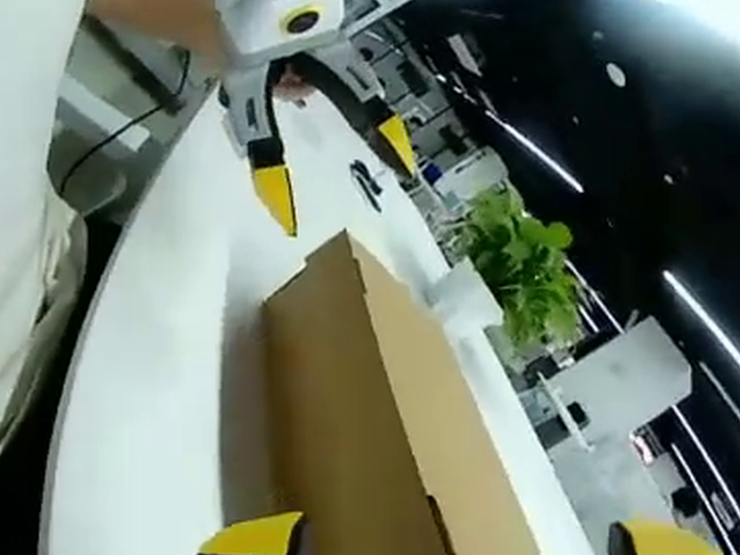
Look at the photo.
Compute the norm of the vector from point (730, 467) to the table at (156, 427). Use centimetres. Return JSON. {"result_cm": 567}
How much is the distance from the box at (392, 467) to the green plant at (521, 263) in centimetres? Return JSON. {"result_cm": 70}
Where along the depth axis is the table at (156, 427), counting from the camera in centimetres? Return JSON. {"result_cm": 19}
